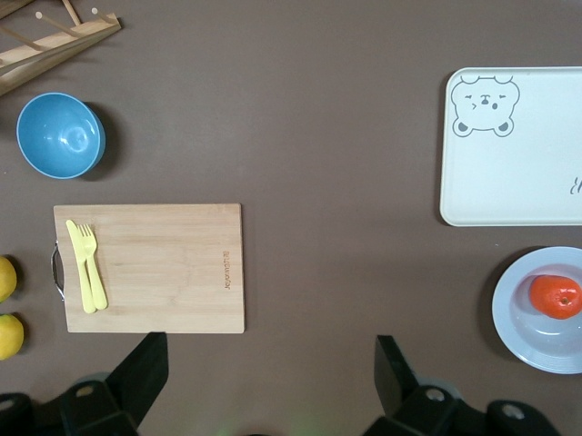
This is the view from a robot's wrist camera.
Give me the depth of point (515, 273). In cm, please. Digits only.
62.1
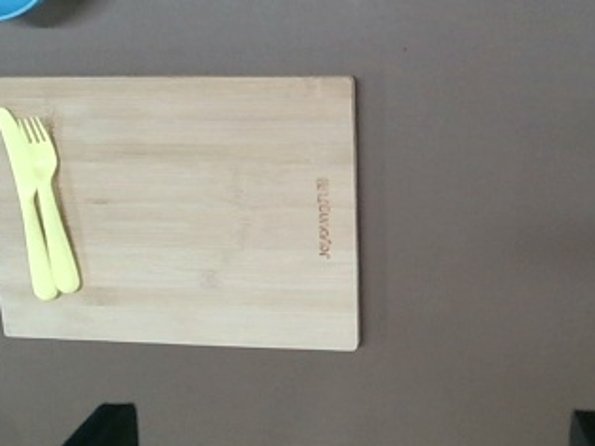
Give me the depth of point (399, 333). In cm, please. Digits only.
65.1
